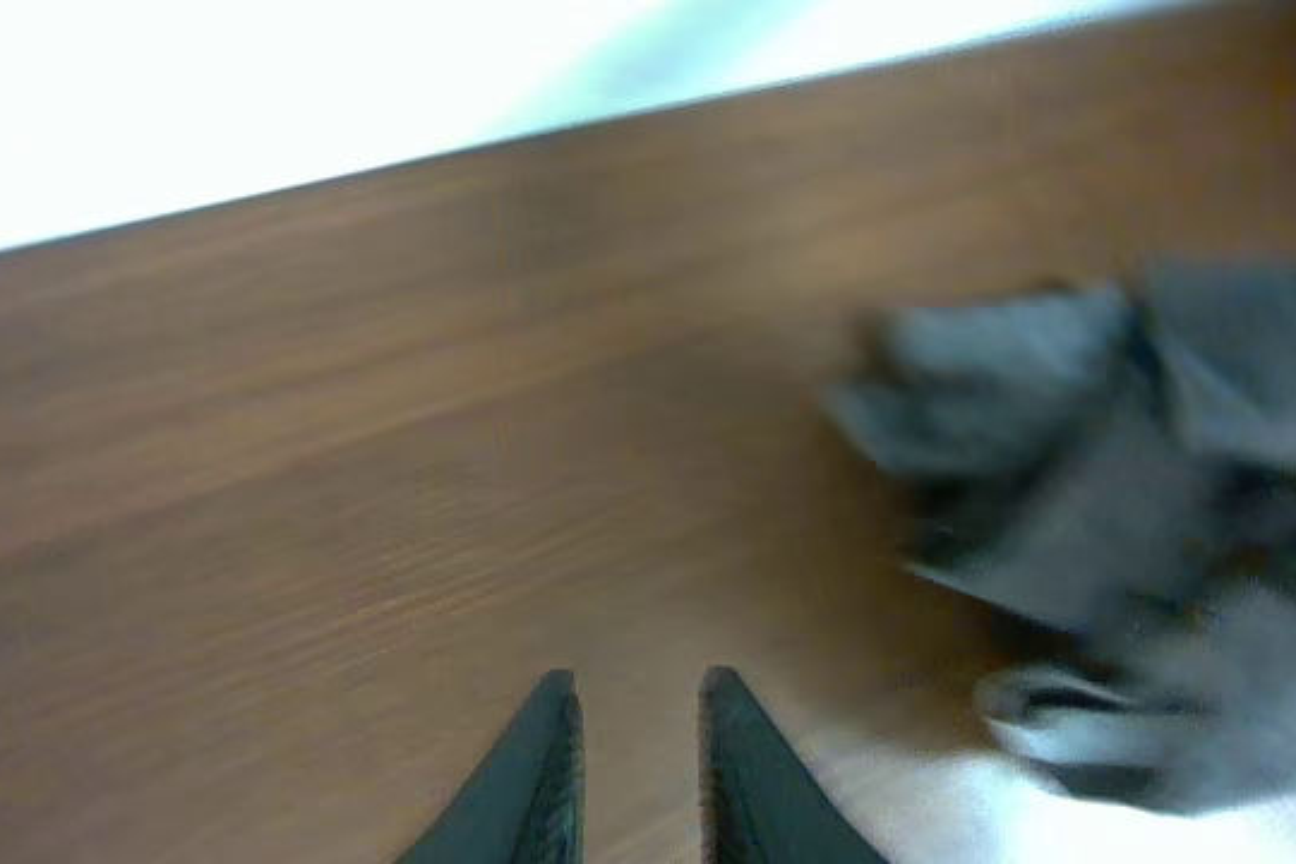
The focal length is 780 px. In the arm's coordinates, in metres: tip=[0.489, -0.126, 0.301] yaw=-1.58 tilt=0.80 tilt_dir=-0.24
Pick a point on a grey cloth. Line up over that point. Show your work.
Grey cloth: pixel (1198, 541)
Going straight down, the gripper lands at: (501, 691)
Gap right in the image ≈ 0.341 m
Gap up in the image ≈ 0.074 m
Image right, in the arm's axes = (cos(yaw), sin(yaw)) = (cos(-1.58), sin(-1.58)) = (-0.009, -1.000)
Image up, in the arm's axes = (-sin(yaw), cos(yaw)) = (1.000, -0.009)
Move = gap right × image right + gap up × image up = 0.341 × (-0.009, -1.000) + 0.074 × (1.000, -0.009) = (0.071, -0.342) m
New position = tip + move = (0.489, -0.126) + (0.071, -0.342) = (0.560, -0.468) m
Length of the move = √(0.071² + (-0.342)²) = 0.349 m
Already lined up (within 0.02 m)? 0.349 ≥ 0.02, so no
